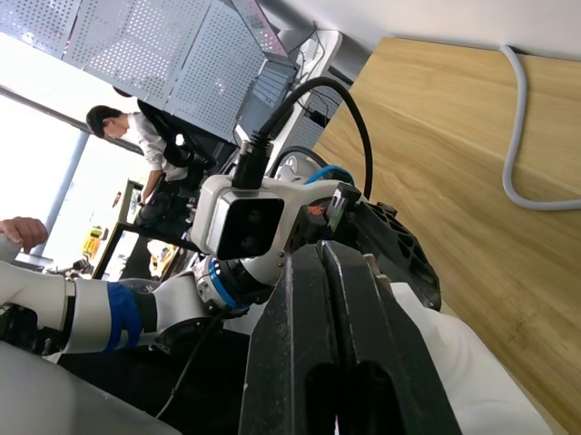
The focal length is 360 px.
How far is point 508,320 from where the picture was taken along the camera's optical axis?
29.3 cm

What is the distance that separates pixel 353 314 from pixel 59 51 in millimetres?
1505

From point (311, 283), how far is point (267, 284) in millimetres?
251

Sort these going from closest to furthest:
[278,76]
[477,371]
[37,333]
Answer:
[477,371] < [37,333] < [278,76]

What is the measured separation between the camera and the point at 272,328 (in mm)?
67

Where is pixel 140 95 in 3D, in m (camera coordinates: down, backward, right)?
(-0.462, -1.339, -0.573)

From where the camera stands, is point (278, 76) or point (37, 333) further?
point (278, 76)

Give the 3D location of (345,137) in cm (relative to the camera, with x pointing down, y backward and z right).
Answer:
(-13.3, -59.2, 9.1)

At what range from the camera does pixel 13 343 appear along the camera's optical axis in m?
0.263

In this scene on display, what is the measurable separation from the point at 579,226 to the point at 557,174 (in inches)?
2.02

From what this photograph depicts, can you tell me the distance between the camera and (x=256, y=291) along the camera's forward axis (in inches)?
12.83

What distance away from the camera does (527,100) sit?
0.345m

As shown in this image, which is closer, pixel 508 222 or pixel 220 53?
pixel 508 222

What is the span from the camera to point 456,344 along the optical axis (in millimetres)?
107

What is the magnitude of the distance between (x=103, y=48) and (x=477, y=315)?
1405 millimetres

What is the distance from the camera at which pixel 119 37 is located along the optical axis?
4.004 ft

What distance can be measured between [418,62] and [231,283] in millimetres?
406

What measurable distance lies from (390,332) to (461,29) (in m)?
0.457

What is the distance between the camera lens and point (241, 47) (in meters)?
1.321

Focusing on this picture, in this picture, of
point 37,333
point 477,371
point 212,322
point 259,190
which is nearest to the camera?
point 477,371

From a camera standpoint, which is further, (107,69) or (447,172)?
(107,69)

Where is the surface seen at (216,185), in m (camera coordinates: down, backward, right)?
(-0.018, -0.204, -0.043)

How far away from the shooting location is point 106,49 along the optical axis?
1.231 m
